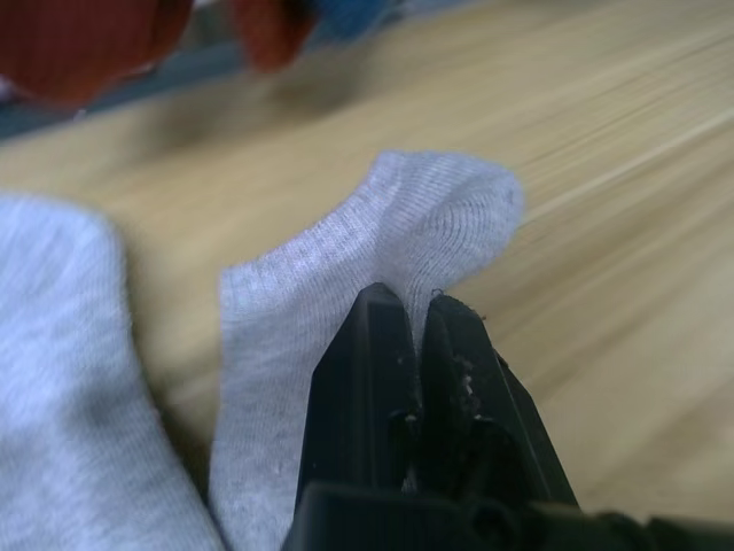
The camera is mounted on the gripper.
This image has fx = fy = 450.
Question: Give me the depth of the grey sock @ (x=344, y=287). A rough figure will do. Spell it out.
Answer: eleven centimetres

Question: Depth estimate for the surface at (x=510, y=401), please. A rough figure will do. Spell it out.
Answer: seven centimetres

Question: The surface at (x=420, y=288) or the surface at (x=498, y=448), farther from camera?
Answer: the surface at (x=420, y=288)

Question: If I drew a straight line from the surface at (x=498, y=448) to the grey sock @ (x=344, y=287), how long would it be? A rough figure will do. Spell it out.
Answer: six centimetres

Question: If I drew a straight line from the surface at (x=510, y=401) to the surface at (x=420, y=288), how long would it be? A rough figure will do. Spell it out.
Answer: three centimetres

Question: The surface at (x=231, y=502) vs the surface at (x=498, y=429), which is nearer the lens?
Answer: the surface at (x=498, y=429)

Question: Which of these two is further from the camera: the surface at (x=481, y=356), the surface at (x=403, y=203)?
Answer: the surface at (x=403, y=203)

